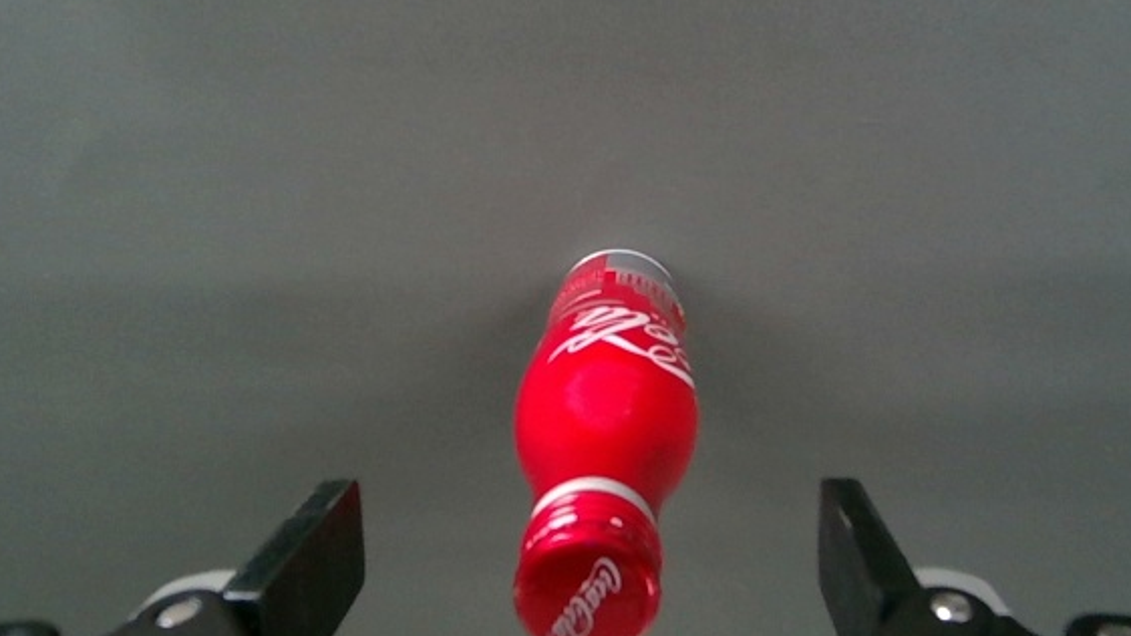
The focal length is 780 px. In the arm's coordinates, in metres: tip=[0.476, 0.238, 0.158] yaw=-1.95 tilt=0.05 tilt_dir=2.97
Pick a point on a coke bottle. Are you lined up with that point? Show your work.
Coke bottle: at (606, 407)
Spot straight below the gripper: (583, 477)
Error right in the picture ≈ 0.004 m
Error up in the picture ≈ 0.004 m
Picture right, in the arm's axes = (cos(yaw), sin(yaw)) = (cos(-1.95), sin(-1.95)) = (-0.370, -0.929)
Picture up, in the arm's axes = (-sin(yaw), cos(yaw)) = (0.929, -0.370)
Move = error right × picture right + error up × picture up = 0.004 × (-0.370, -0.929) + 0.004 × (0.929, -0.370) = (0.002, -0.005) m
Target = tip + move = (0.476, 0.238) + (0.002, -0.005) = (0.478, 0.233) m
Length of the move = √(0.002² + (-0.005)²) = 0.005 m
Lined up (within 0.02 m)? 0.005 < 0.02, so yes
